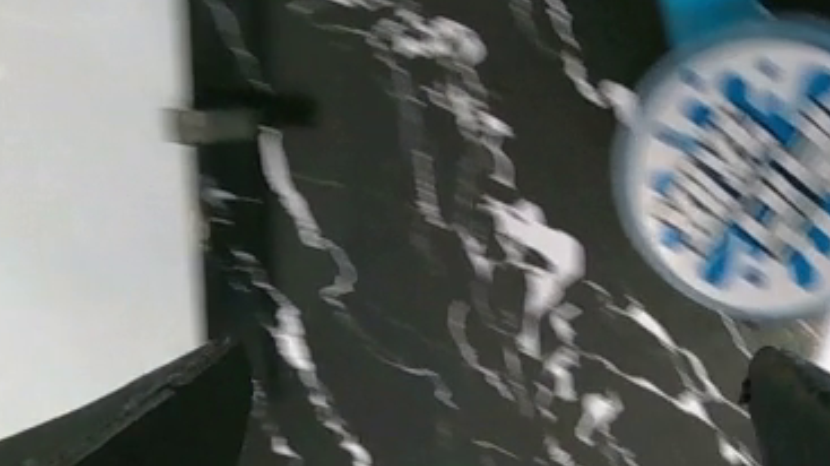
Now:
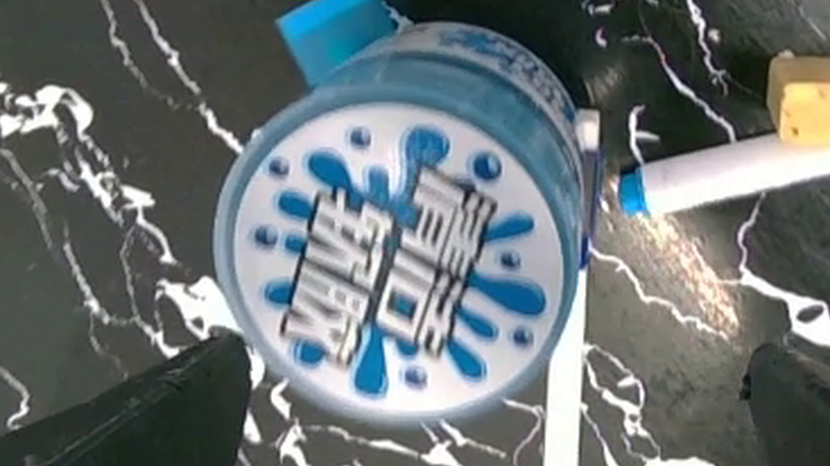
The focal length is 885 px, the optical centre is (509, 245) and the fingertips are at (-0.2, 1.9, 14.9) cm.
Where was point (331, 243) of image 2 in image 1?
[716, 150]
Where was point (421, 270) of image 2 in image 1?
[786, 185]
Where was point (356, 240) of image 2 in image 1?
[737, 151]
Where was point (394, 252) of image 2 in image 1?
[768, 167]
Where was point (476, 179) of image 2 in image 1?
out of view
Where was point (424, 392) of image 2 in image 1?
[759, 289]
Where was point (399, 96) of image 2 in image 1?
[807, 38]
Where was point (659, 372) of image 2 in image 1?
out of view
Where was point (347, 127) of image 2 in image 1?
[757, 56]
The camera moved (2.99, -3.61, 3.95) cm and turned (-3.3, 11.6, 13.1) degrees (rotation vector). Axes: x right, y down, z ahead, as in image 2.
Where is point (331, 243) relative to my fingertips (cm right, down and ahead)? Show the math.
Match in image 1: (716, 150)
Lens distortion: small
Without the rotation = (716, 150) rotated by (3.3, -11.6, -13.1) degrees = (504, 77)
Disparity in x = 504 - 331 = 173 px
Pixels from centre = 504 - 509 = -5 px
Depth = (focal length * move right - pixels from centre * move ahead) / disparity = (885 * 2.99 - (-5) * 3.95) / 173 = (2646.15 - (-19.75)) / 173 = 2665.9 / 173 = 15.4 cm
Right of the camera = (x - centre x) * depth / focal length = (331 - 509) * 15.4 / 885 = -3.1 cm
Down from the camera = (y - centre y) * depth / focal length = (243 - 245) * 15.4 / 885 = 0.0 cm
Offset = (right, down, depth) - fingertips = (-3.1, 0.0, 15.4) - (-0.2, 1.9, 14.9) = (-2.9, -1.9, 0.5) cm
Would closing now pinch that exact spot? no
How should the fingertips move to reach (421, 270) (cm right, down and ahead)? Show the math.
Match in image 1: (786, 185)
Lens distortion: small
Without the rotation = (786, 185) rotated by (3.3, -11.6, -13.1) degrees = (576, 98)
Disparity in y = 98 - 270 = -172 px
Pixels from centre = 98 - 245 = -147 px
Depth = (focal length * move down - pixels from centre * move ahead) / disparity = (885 * (-3.61) - (-147) * 3.95) / (-172) = (-3194.85 - (-580.65)) / (-172) = -2614.2 / (-172) = 15.2 cm
Right of the camera = (x - centre x) * depth / focal length = (421 - 509) * 15.2 / 885 = -1.5 cm
Down from the camera = (y - centre y) * depth / focal length = (270 - 245) * 15.2 / 885 = 0.4 cm
Offset = (right, down, depth) - fingertips = (-1.5, 0.4, 15.2) - (-0.2, 1.9, 14.9) = (-1.3, -1.5, 0.3) cm
Would closing now pinch that exact spot? maybe
